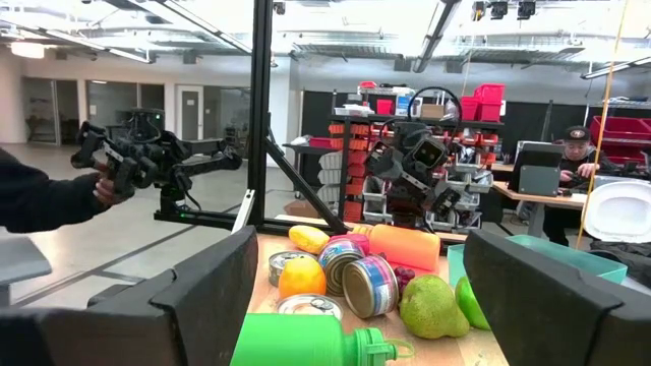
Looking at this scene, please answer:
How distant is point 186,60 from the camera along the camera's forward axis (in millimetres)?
5263

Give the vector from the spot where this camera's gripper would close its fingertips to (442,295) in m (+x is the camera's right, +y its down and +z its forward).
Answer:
(0.139, 0.124, 0.310)

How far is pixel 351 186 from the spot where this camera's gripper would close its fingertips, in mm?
2613

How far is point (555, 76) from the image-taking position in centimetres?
474.6

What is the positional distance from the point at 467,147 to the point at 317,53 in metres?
3.635

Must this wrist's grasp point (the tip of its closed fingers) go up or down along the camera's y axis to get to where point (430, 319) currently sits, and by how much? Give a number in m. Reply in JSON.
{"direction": "down", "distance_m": 0.151}

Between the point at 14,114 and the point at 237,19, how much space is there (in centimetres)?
381.1

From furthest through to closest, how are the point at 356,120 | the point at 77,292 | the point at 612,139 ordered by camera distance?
1. the point at 612,139
2. the point at 356,120
3. the point at 77,292

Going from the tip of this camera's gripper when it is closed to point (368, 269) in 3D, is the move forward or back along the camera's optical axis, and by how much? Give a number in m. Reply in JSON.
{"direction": "forward", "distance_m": 0.349}

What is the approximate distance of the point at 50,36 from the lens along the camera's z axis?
4.855m

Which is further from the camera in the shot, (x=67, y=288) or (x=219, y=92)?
(x=219, y=92)

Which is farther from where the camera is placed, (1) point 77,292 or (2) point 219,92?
(2) point 219,92

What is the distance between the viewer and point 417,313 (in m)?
0.415

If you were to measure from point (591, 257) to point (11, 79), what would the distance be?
23.371 ft

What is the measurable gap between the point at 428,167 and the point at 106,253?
2.803 m

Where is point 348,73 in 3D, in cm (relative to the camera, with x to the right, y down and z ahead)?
(34.1, -174.8, 517.1)

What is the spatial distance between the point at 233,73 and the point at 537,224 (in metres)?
4.691

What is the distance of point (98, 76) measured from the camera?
5.270m

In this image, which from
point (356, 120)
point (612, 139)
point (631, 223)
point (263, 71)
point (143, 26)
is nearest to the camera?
point (263, 71)

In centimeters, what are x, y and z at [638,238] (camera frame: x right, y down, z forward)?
(171.7, 29.8, 178.6)

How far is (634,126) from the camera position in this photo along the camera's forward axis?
143.59 inches

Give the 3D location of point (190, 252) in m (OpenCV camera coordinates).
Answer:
(-1.133, 0.569, 2.719)

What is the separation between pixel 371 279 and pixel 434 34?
4620 millimetres

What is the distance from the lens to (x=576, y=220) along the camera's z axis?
90.53 inches

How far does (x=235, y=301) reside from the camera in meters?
0.086

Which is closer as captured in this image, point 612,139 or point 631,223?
point 631,223

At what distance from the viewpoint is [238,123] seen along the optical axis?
5.311m
